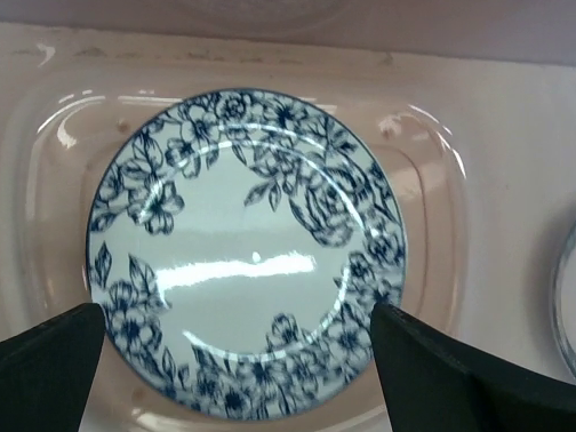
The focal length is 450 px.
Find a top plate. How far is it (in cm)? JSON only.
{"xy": [239, 278], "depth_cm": 27.9}
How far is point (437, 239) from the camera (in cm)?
36.4
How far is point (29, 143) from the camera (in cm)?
28.5
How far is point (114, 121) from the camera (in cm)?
29.7
